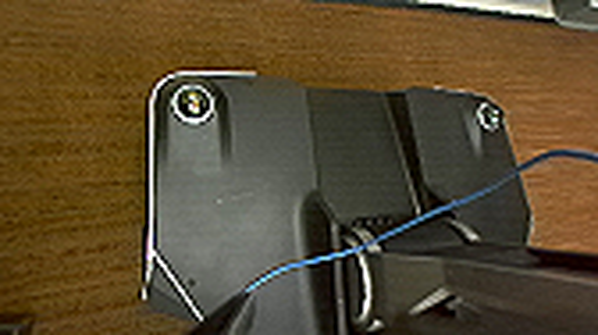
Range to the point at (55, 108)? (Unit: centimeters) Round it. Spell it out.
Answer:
sixty-five centimetres
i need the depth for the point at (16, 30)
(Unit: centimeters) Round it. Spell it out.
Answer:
sixty-five centimetres
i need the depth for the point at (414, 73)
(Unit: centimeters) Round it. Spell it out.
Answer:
seventy-four centimetres
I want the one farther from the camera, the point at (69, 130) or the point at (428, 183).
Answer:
the point at (69, 130)
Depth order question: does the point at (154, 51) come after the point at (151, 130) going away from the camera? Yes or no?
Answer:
yes
